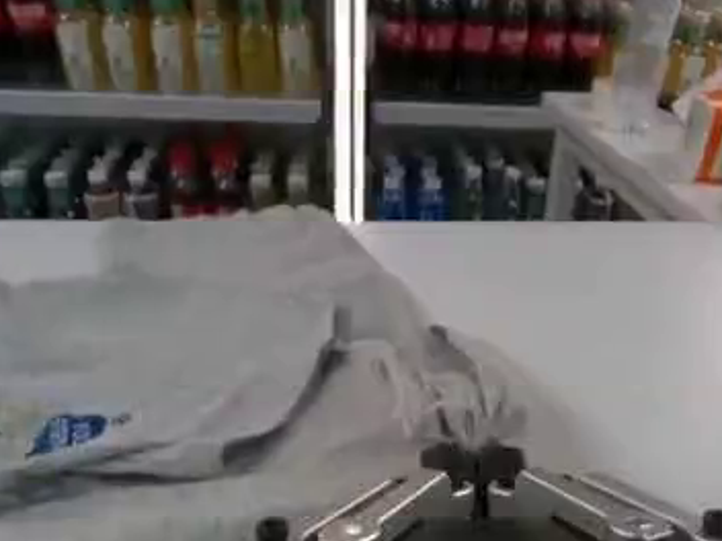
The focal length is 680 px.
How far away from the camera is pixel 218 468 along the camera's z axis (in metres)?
0.312

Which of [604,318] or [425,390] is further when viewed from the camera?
[604,318]

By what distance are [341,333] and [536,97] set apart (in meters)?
1.033

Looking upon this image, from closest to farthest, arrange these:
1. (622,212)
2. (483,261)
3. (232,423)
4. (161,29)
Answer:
(232,423), (483,261), (161,29), (622,212)

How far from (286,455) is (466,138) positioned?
4.159 ft

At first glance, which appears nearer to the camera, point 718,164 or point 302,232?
point 302,232

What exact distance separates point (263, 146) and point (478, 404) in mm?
1218

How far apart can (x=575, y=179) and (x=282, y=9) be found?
589 millimetres

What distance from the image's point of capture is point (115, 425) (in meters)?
0.336

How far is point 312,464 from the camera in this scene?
29.8 cm

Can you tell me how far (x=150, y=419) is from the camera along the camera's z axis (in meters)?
0.340

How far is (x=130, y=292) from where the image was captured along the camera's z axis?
0.456 metres

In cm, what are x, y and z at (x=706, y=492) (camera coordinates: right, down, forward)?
(16.5, 10.6, 29.8)

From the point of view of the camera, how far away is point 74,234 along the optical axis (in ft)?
1.799

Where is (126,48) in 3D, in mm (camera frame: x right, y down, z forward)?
(-391, -374, 1239)

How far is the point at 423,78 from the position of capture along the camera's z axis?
4.253 ft

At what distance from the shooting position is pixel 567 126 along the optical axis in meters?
1.016

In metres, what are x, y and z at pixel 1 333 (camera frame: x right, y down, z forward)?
(-0.204, 0.037, 0.417)

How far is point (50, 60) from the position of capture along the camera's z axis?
1265mm

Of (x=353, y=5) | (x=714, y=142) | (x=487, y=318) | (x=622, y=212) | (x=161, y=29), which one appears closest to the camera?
(x=487, y=318)

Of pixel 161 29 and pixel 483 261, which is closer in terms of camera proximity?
pixel 483 261

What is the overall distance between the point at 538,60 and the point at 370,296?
98.0 cm

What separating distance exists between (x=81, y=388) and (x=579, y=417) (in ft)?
0.861
